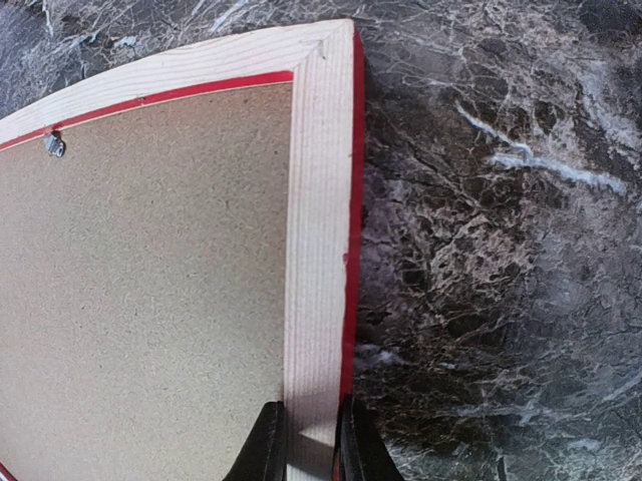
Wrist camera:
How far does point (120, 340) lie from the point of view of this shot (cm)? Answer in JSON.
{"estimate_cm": 12.5}
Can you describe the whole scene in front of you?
A framed item with a pale wooden edge and red sides lies on a dark, marbled surface with light veins. Inside the frame is a flat greyish-brown panel, with a small metallic piece near the top left. Two dark gripper fingertips are visible at the bottom, on either side of the pale wooden edge.
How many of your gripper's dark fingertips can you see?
Two
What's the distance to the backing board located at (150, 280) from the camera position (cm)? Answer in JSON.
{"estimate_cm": 11.8}
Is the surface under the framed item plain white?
No, it's dark and marbled.
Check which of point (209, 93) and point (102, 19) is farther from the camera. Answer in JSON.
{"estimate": "point (102, 19)"}
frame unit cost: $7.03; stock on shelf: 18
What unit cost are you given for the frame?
The frame's unit cost is $7.03.
